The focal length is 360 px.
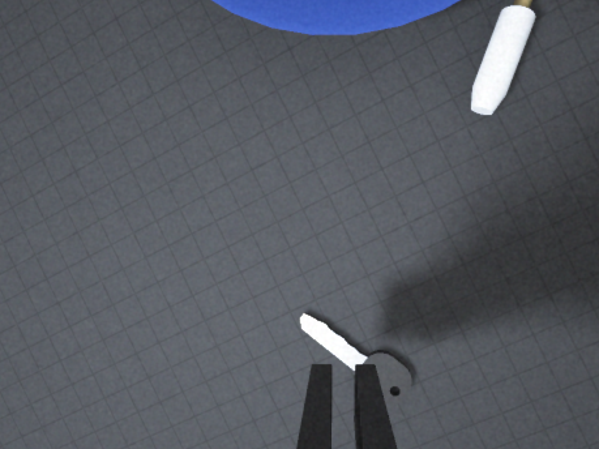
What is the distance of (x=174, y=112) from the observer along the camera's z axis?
154mm

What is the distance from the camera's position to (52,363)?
172mm

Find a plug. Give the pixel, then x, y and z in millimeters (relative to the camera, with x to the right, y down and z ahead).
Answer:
(503, 54), at (68, -57, 115)

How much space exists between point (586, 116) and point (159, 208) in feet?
0.545

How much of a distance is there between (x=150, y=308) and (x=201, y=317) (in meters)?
0.023

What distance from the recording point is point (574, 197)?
12.2 centimetres

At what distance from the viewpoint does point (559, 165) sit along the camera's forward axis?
0.123 metres

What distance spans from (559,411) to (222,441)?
0.437 ft

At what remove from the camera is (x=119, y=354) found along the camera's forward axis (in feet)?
0.539

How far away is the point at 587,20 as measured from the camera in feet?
0.389

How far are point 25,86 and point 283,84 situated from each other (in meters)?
0.112

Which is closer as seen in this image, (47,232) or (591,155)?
(591,155)

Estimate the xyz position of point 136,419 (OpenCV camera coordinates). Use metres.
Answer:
(-0.069, 0.084, 0.164)

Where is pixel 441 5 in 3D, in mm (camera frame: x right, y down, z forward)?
(45, -68, 111)

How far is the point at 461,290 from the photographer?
132 millimetres

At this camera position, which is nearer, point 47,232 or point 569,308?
point 569,308

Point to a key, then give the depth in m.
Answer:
(351, 355), 0.140 m

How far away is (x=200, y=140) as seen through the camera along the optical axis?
15.2cm
